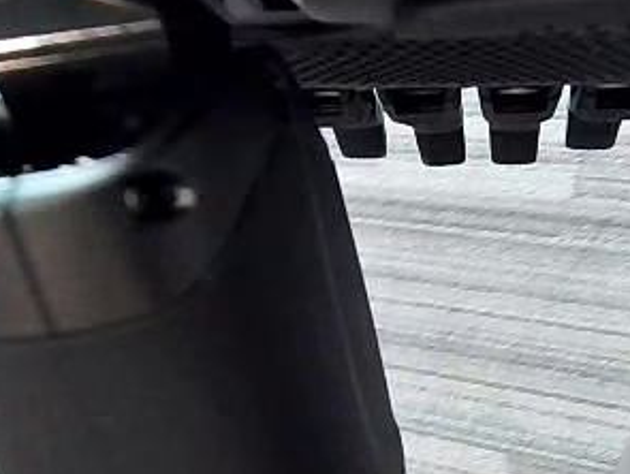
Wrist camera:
point (319, 338) depth (from camera) = 6.2 cm
point (537, 218) distance to camera = 53.9 cm
nearest to cam (point (462, 434)|point (329, 455)) = Point (329, 455)
deeper of point (490, 240) and point (310, 242) = Point (490, 240)
point (338, 263) camera distance = 6.8 cm
distance between point (338, 263) and point (490, 240) = 51.1 cm
